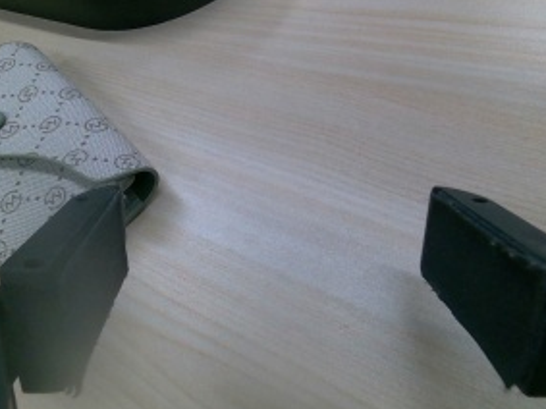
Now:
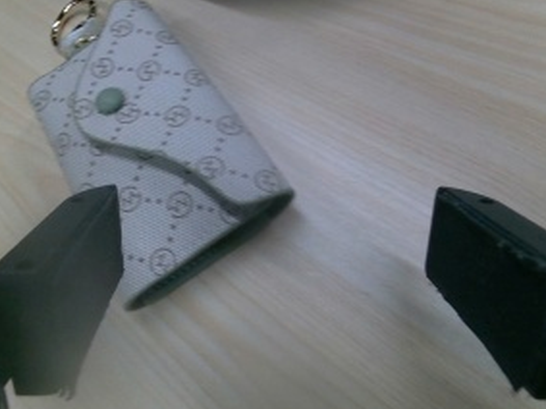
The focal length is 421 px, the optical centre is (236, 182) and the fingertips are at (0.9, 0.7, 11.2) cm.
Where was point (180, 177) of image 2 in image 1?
[55, 174]
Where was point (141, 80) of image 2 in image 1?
[21, 101]
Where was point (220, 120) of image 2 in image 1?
[88, 122]
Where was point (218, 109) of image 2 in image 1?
[87, 114]
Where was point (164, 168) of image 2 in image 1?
[42, 170]
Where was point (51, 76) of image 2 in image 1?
out of view
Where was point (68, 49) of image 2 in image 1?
out of view
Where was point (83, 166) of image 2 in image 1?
out of view
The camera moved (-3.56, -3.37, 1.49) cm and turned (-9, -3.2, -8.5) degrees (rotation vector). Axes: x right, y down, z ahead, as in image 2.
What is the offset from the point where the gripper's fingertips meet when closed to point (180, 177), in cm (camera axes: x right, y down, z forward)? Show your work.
Same point in image 1: (55, 174)
Lens distortion: small
With the camera's turn undone = (55, 174) rotated by (9, 3.2, 8.5) degrees = (87, 83)
Shift in y = 83 - 177 = -94 px
Pixels from centre = 83 - 182 = -99 px
Depth = (focal length * move down - pixels from centre * move ahead) / shift = (421 * (-3.37) - (-99) * 1.49) / (-94) = (-1418.77 - (-147.51)) / (-94) = -1271.26 / (-94) = 13.5 cm
Right of the camera = (x - centre x) * depth / focal length = (180 - 236) * 13.5 / 421 = -1.8 cm
Down from the camera = (y - centre y) * depth / focal length = (177 - 182) * 13.5 / 421 = -0.2 cm
From the fingertips = (right, down, depth) - fingertips = (-1.8, -0.2, 13.5) - (0.9, 0.7, 11.2) = (-2.7, -0.9, 2.3) cm
If I closed now, would that point be between the fingertips? no
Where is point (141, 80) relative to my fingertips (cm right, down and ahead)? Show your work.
Same point in image 1: (21, 101)
Lens distortion: small
With the camera's turn undone = (21, 101) rotated by (9, 3.2, 8.5) degrees = (60, 2)
Shift in x = 60 - 141 = -81 px
Pixels from centre = 60 - 236 = -176 px
Depth = (focal length * move right - pixels from centre * move ahead) / shift = (421 * (-3.56) - (-176) * 1.49) / (-81) = (-1498.76 - (-262.24)) / (-81) = -1236.52 / (-81) = 15.3 cm
Right of the camera = (x - centre x) * depth / focal length = (141 - 236) * 15.3 / 421 = -3.5 cm
Down from the camera = (y - centre y) * depth / focal length = (80 - 182) * 15.3 / 421 = -3.7 cm
From the fingertips = (right, down, depth) - fingertips = (-3.5, -3.7, 15.3) - (0.9, 0.7, 11.2) = (-4.4, -4.4, 4.1) cm
If I closed now, would that point be between the fingertips? no
